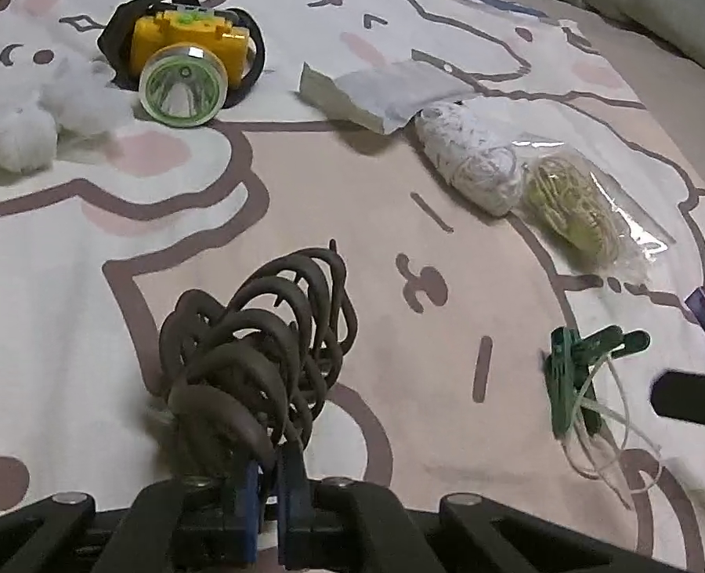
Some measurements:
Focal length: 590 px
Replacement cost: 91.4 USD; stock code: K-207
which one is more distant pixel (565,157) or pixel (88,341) pixel (565,157)
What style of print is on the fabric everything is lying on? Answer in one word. Cartoon
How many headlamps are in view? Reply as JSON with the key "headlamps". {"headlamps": 1}
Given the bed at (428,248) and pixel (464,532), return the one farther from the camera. the bed at (428,248)
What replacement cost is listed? 91.4 USD
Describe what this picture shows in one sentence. A black gripper holds a bundle of dark coiled cord above a cartoon-print sheet, with a yellow headlamp, a white packet, a clear bag of pale strands and some green clip-like items lying around it.
